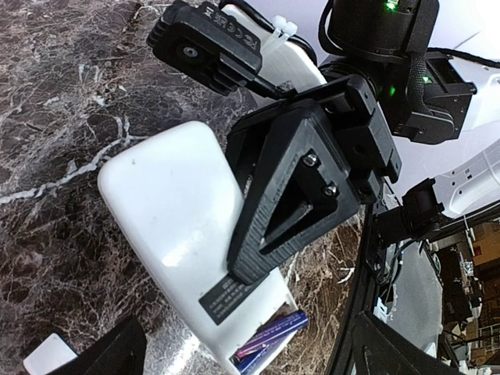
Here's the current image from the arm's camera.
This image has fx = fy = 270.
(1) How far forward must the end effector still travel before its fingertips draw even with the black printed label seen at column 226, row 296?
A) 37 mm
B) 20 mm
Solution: B
